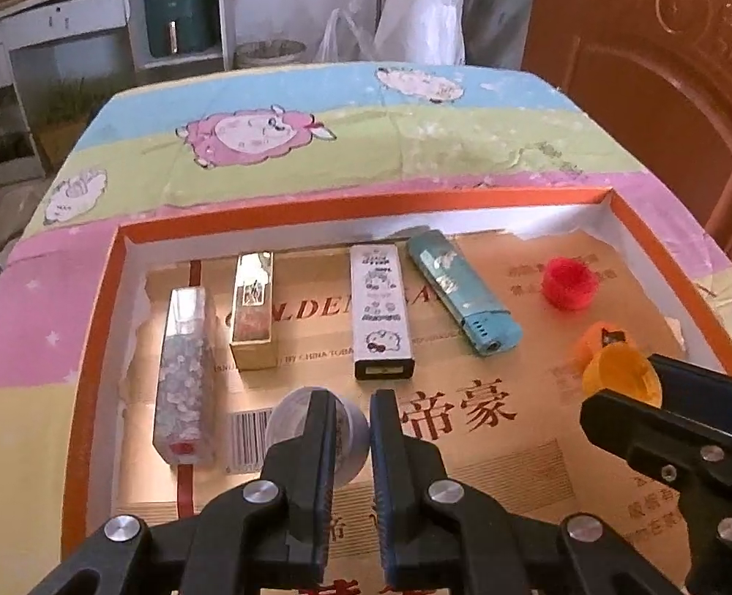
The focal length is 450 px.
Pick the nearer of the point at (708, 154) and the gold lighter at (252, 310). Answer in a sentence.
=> Comparing the point at (708, 154) and the gold lighter at (252, 310), the smaller distance from the camera belongs to the gold lighter at (252, 310).
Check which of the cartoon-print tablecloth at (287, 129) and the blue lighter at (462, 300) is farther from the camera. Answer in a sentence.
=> In this photo, of the cartoon-print tablecloth at (287, 129) and the blue lighter at (462, 300), the more distant one is the cartoon-print tablecloth.
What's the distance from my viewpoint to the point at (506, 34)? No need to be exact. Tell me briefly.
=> The depth of the point at (506, 34) is 1.26m.
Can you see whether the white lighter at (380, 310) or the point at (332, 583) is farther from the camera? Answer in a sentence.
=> Of the white lighter at (380, 310) and the point at (332, 583), the one farther from the camera is the white lighter at (380, 310).
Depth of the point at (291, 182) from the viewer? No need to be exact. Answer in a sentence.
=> In this image, the depth of the point at (291, 182) is roughly 0.30m.
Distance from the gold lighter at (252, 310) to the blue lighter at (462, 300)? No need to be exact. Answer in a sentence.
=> The direct distance between the blue lighter at (462, 300) and the gold lighter at (252, 310) works out to 0.10m.
